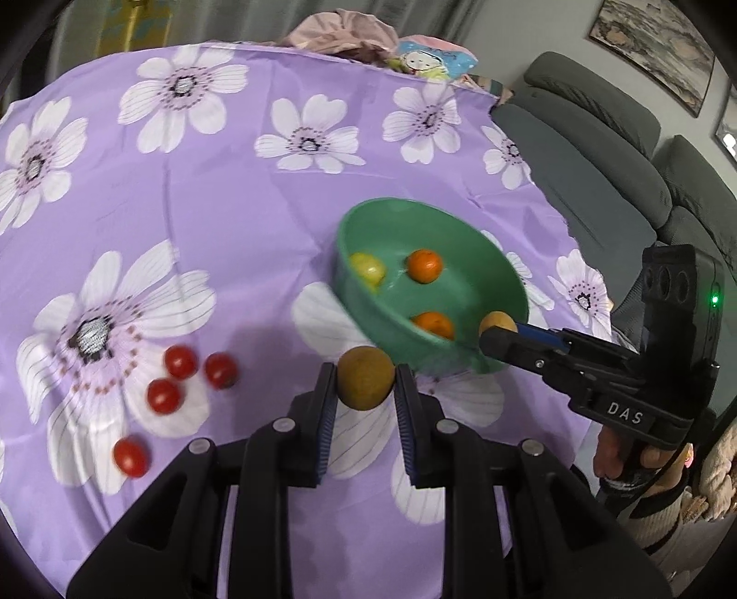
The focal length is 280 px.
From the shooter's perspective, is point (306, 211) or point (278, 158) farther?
point (278, 158)

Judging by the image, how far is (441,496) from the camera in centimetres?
17.1

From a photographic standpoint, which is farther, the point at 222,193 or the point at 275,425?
the point at 222,193

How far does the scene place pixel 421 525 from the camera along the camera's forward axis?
0.156m

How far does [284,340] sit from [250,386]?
4.9 cm

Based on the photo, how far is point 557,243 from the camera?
1.896ft

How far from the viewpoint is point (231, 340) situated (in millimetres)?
213

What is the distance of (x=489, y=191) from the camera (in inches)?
26.26

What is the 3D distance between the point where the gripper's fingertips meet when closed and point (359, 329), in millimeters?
109

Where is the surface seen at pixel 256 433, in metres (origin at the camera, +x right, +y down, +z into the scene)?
(-0.034, 0.039, 0.072)

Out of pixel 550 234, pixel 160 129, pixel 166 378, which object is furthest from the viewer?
pixel 550 234

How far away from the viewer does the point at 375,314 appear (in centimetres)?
21.3

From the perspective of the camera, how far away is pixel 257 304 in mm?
230

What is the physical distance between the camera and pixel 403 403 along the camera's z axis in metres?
0.094

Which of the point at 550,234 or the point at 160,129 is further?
the point at 550,234

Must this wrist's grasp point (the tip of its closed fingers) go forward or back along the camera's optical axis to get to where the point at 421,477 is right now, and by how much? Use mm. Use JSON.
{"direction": "back", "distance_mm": 65}

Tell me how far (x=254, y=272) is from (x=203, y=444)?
20.4cm

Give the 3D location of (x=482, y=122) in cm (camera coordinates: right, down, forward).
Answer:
(32.8, -52.0, 65.3)

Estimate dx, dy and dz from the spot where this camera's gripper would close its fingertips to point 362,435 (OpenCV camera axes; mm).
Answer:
(-5, 68, 68)

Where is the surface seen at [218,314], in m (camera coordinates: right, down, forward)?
(-0.126, 0.011, 0.212)

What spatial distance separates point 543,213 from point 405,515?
0.696 metres

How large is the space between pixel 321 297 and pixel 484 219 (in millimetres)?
525

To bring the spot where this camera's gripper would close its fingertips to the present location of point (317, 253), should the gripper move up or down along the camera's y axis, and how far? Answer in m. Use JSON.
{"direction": "up", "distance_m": 0.084}

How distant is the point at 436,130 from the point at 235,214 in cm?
56.9

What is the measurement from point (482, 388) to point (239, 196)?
0.386 m

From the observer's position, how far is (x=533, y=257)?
59.0 cm

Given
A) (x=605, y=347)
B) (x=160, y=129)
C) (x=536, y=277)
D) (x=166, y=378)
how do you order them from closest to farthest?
(x=605, y=347), (x=166, y=378), (x=160, y=129), (x=536, y=277)
